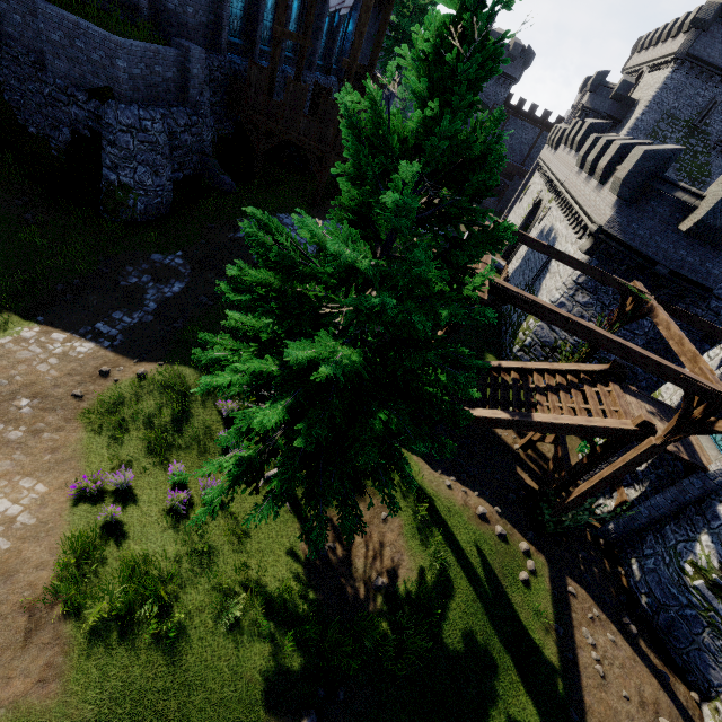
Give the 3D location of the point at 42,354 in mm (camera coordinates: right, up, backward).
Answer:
(-9987, 194, -11312)

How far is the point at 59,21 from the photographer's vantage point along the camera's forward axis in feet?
42.8

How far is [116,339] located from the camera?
12.4m

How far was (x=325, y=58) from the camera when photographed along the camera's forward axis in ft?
91.8

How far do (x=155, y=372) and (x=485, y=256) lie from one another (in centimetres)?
1065

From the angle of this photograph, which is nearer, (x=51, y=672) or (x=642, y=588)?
(x=51, y=672)

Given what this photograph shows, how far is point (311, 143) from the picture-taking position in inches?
740

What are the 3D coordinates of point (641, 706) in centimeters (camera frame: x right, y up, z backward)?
(722, -890, -930)

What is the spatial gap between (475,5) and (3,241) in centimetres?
1727

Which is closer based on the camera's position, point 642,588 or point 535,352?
point 642,588

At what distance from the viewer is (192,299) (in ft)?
44.8

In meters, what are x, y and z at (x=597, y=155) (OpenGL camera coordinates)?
(13.22, 11.51, -20.19)

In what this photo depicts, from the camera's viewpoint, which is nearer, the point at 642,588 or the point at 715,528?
the point at 715,528

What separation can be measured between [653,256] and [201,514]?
727 inches

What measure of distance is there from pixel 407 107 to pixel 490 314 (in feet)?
178

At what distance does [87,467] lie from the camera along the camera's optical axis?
31.0 feet

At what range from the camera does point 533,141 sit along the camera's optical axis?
53.1m

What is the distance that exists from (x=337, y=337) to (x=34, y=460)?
365 inches

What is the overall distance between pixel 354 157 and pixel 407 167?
1161 millimetres

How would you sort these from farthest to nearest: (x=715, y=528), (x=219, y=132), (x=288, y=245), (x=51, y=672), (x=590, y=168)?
(x=590, y=168), (x=219, y=132), (x=715, y=528), (x=51, y=672), (x=288, y=245)

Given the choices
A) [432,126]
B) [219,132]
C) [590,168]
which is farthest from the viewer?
[590,168]

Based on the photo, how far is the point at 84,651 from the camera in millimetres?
6648

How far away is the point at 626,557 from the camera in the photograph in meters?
12.6
